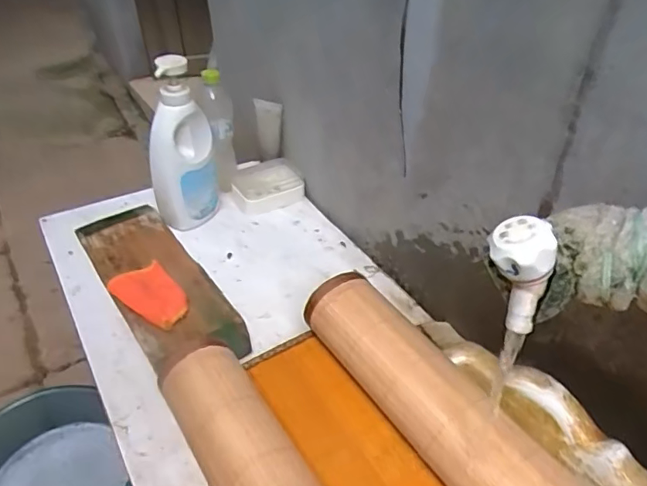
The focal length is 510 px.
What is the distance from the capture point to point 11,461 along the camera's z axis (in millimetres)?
951

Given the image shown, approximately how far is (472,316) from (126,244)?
1.837 feet

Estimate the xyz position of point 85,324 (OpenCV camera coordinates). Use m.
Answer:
(-0.342, 0.117, 0.734)

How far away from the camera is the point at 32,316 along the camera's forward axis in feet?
4.134

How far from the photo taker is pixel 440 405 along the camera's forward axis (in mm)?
505

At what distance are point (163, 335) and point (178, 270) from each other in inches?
5.63

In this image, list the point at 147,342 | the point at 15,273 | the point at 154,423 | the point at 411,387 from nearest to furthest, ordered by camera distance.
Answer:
the point at 411,387 < the point at 154,423 < the point at 147,342 < the point at 15,273

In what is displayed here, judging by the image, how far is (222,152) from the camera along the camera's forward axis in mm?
927

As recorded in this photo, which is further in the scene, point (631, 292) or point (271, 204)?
point (271, 204)

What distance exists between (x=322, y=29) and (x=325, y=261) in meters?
0.565

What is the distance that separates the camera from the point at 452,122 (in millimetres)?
587

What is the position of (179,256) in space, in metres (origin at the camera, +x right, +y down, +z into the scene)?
(-0.238, 0.022, 0.845)

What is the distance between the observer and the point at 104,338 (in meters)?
0.712

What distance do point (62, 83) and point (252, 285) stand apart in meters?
1.832

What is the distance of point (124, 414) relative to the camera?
62.2 cm

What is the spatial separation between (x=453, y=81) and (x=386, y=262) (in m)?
0.349

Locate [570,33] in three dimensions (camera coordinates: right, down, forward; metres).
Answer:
(0.208, -0.176, 0.431)

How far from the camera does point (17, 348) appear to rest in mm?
1191

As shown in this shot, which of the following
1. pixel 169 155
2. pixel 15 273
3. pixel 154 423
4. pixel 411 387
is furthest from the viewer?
pixel 15 273

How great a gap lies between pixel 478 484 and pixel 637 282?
0.769 feet

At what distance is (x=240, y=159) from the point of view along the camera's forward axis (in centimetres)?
104.9

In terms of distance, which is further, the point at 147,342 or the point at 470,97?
the point at 147,342

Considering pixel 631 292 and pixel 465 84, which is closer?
pixel 631 292
